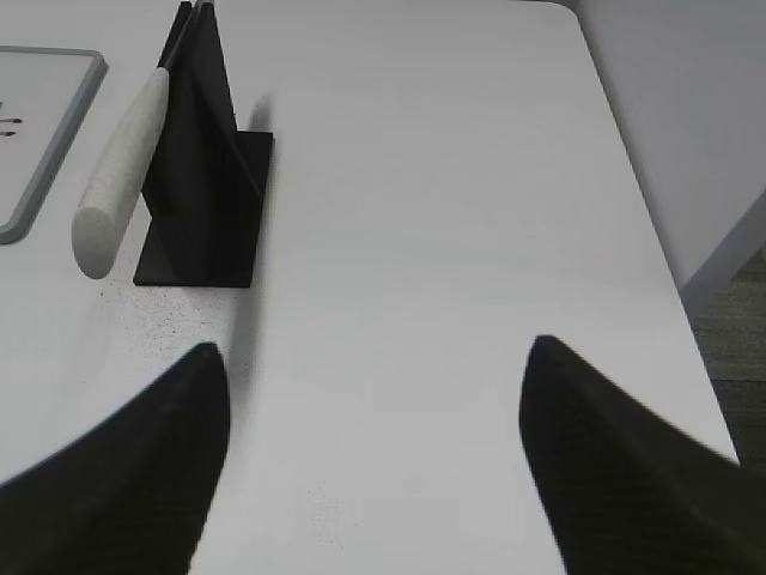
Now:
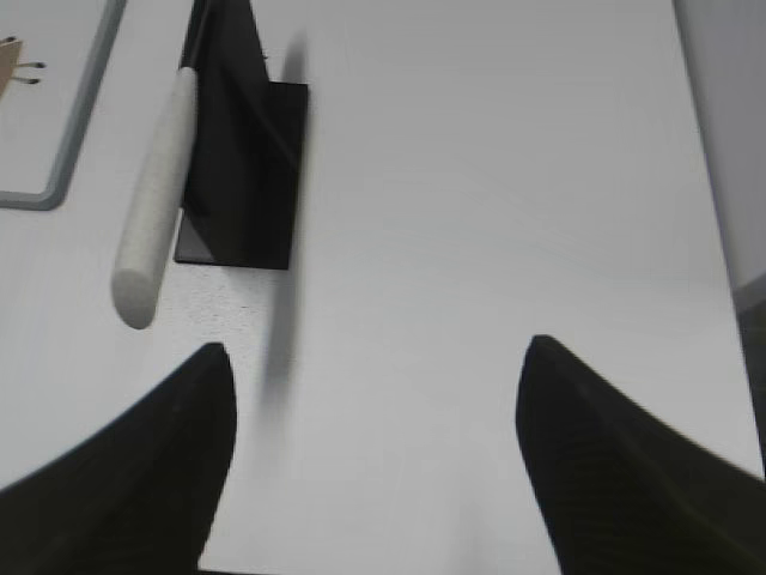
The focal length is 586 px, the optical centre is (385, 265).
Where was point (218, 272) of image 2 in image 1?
[178, 292]
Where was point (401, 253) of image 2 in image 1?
[362, 270]
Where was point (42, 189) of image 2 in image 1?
[6, 222]
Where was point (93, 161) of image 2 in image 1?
[60, 200]
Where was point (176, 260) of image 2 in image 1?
[136, 283]
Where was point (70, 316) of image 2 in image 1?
[21, 337]
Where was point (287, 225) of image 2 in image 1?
[250, 248]
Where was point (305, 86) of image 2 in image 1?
[270, 134]
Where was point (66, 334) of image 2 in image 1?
[15, 354]
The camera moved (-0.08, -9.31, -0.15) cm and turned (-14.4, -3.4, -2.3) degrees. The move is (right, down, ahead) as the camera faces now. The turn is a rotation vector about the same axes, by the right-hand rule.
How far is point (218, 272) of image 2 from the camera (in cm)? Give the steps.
Match in image 1: (178, 292)
Lens distortion: small
Corrected for the turn = (178, 292) rotated by (14.4, 3.4, 2.3) degrees = (215, 136)
Shift in y = 136 - 272 = -136 px
Pixels from centre = 136 - 265 = -129 px
Depth = (focal length · move down - pixels from centre · move ahead) / shift = (586 · (-9.31) - (-129) · (-0.15)) / (-136) = (-5455.66 - 19.35) / (-136) = -5475.01 / (-136) = 40.3 cm
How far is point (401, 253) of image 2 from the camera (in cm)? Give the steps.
Match in image 1: (362, 270)
Lens distortion: small
Corrected for the turn = (362, 270) rotated by (14.4, 3.4, 2.3) degrees = (400, 120)
Shift in y = 120 - 253 = -133 px
Pixels from centre = 120 - 265 = -145 px
Depth = (focal length · move down - pixels from centre · move ahead) / shift = (586 · (-9.31) - (-145) · (-0.15)) / (-133) = (-5455.66 - 21.75) / (-133) = -5477.41 / (-133) = 41.2 cm
